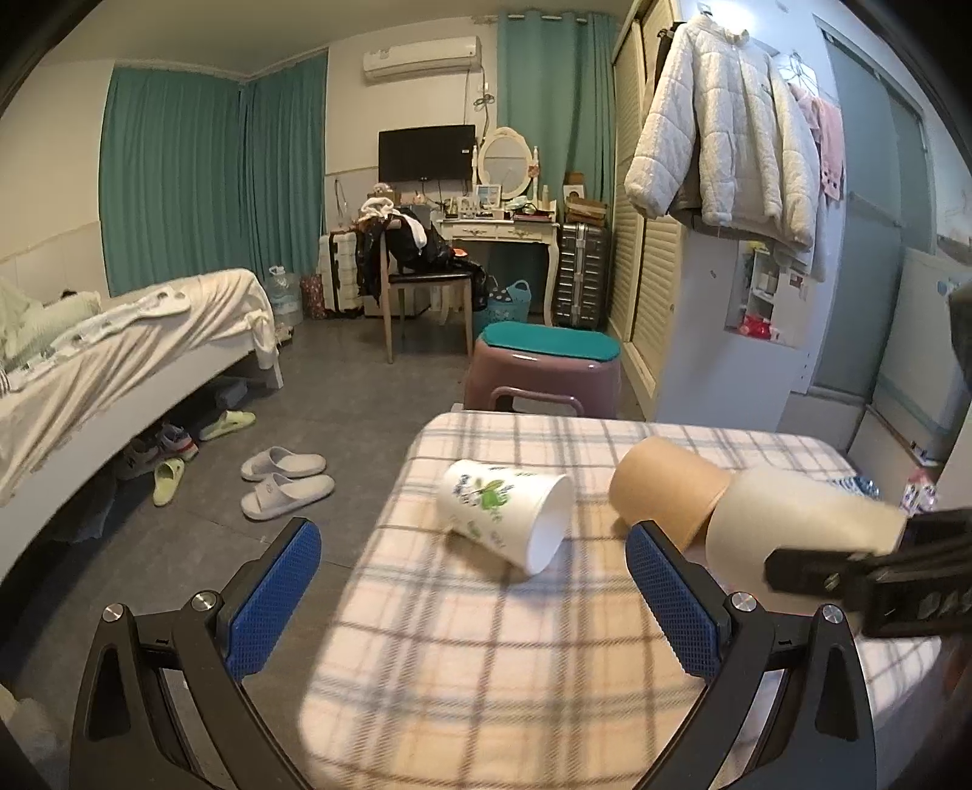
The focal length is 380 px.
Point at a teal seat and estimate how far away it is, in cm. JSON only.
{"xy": [554, 341], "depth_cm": 79.9}
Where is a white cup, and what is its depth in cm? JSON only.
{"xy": [514, 511], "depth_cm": 22.3}
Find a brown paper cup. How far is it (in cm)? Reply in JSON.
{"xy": [666, 484], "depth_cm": 22.6}
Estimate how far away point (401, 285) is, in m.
1.72
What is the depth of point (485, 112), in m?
2.00
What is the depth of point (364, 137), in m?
2.23
